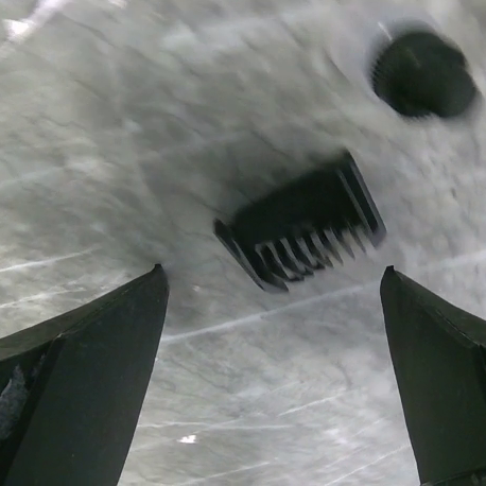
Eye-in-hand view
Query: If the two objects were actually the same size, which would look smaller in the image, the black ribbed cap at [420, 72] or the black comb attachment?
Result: The black comb attachment
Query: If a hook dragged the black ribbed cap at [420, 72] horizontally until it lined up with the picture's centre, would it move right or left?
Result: Left
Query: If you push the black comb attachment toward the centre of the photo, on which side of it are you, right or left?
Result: Right
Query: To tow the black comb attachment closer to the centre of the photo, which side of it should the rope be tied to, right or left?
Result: Left
